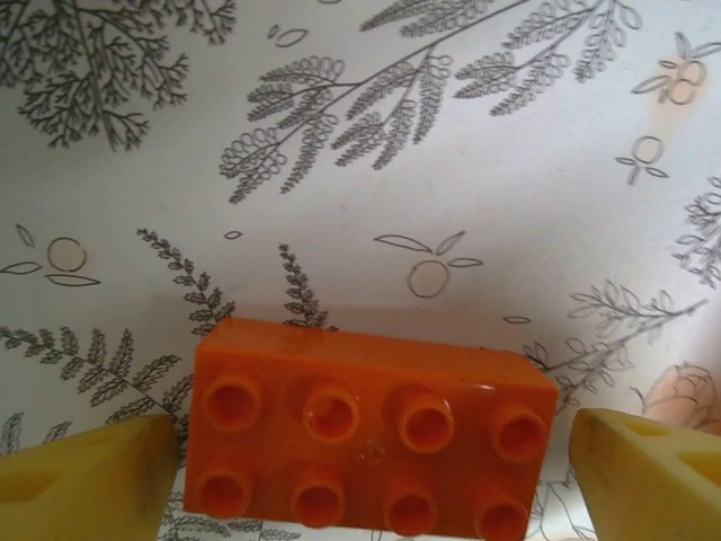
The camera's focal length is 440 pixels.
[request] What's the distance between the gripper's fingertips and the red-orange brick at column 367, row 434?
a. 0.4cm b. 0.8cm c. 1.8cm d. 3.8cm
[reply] c.
